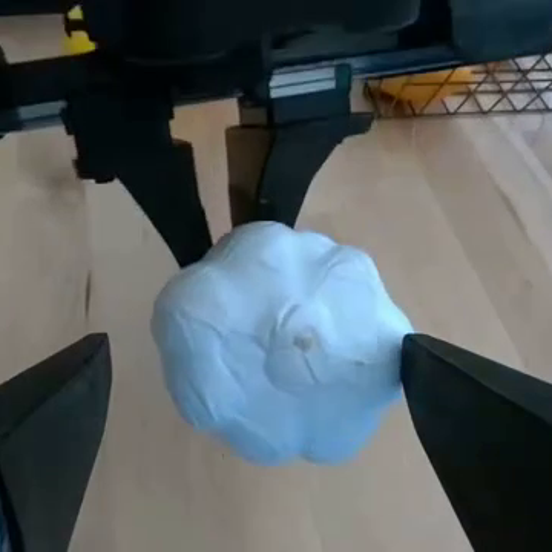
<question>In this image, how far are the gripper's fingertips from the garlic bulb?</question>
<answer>0.3 inches</answer>
